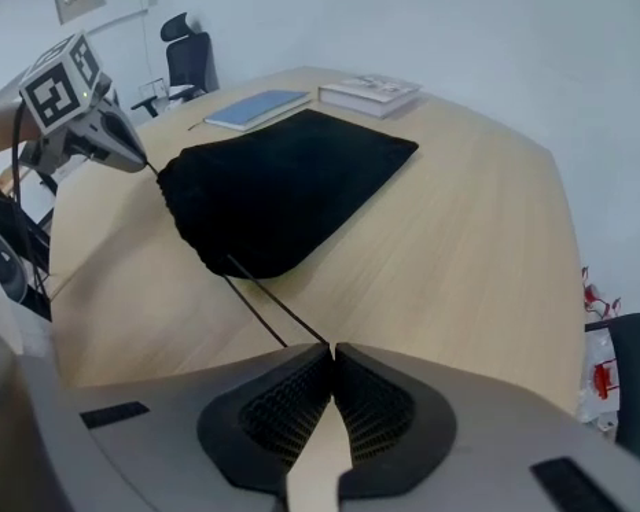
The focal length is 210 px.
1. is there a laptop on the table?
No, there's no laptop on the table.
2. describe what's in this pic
A black drawstring pouch lies on a light wood table with two books behind it, while a gripper in the foreground and another at the left are at its strings.
3. From where this photo was taken, how far away is the bag at (279, 179)? (Unit: centimeters)
24.4 cm
4. How far is pixel (304, 422) from where the picture was taken? (Unit: centimeters)
8.6 cm
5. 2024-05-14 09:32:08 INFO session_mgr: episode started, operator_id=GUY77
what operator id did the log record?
The operator id is GUY77.
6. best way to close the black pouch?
Grip the drawstrings at its opening and pull them gently outward to cinch it shut.
